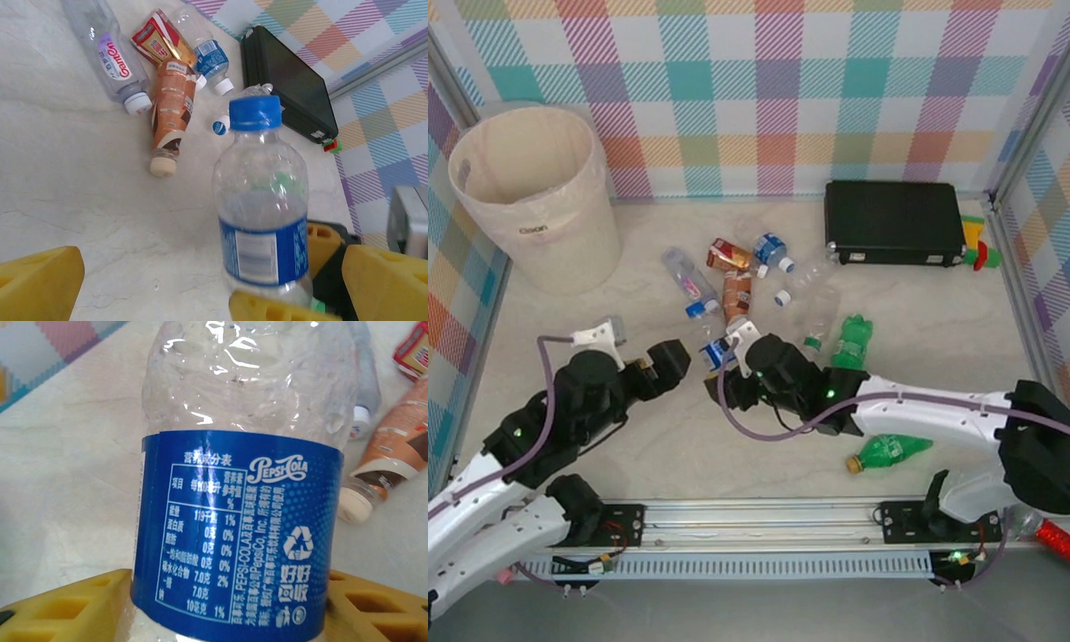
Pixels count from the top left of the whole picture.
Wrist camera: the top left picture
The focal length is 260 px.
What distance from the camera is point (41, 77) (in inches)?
11.74

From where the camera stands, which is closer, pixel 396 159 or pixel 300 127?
pixel 300 127

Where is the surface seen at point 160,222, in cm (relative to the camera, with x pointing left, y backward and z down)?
(6.3, -33.3, 7.7)

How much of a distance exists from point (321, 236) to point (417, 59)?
82.9 centimetres

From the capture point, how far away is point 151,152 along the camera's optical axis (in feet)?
1.184

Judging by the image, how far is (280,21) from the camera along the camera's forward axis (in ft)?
2.134

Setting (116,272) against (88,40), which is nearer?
(116,272)

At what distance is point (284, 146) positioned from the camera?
162 mm

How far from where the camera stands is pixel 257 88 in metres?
0.517

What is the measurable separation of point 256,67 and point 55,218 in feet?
1.552

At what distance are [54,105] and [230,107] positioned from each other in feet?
0.778

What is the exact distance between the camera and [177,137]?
351 millimetres

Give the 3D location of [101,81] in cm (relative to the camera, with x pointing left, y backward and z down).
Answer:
(14.0, -33.8, -10.4)

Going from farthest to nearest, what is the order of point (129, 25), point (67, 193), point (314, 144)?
point (314, 144)
point (129, 25)
point (67, 193)

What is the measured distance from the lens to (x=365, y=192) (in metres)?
0.777

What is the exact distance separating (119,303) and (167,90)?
0.258 m

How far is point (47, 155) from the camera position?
273 millimetres
